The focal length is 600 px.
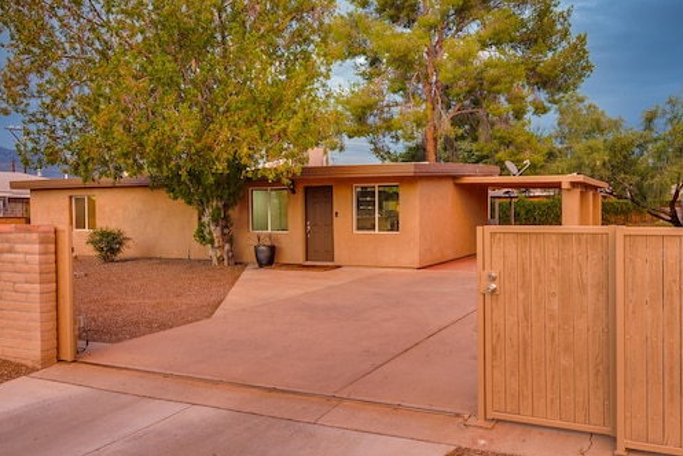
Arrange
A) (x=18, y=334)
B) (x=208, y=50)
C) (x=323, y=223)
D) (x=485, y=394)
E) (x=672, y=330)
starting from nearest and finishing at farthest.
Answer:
(x=672, y=330), (x=485, y=394), (x=18, y=334), (x=208, y=50), (x=323, y=223)

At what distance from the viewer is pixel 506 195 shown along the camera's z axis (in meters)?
22.3

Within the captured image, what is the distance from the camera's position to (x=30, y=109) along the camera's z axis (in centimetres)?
1471

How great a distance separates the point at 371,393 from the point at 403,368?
846 millimetres

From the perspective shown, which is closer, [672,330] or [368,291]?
[672,330]

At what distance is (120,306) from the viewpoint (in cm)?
1038

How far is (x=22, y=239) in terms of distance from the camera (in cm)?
637

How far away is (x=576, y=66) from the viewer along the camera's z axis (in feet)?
78.5

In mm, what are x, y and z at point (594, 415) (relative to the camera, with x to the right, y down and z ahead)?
(1670, 1237, 3901)

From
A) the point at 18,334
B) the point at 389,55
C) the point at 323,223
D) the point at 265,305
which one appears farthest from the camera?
the point at 389,55

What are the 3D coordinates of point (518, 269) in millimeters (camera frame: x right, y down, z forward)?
(1242, 293, 4129)

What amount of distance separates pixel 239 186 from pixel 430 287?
639 centimetres

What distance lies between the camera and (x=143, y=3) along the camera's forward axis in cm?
1366

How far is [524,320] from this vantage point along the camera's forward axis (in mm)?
4107

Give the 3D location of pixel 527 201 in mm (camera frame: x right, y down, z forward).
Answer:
(8442, -1216, 26675)

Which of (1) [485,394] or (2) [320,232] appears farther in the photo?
(2) [320,232]

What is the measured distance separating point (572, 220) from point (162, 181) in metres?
11.5

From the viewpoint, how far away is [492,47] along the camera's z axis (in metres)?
23.1

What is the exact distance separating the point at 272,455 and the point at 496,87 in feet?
67.0

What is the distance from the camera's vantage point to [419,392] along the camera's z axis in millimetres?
5189

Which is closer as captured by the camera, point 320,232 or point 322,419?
point 322,419

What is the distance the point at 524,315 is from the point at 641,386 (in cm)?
84

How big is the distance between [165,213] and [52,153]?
4573 mm
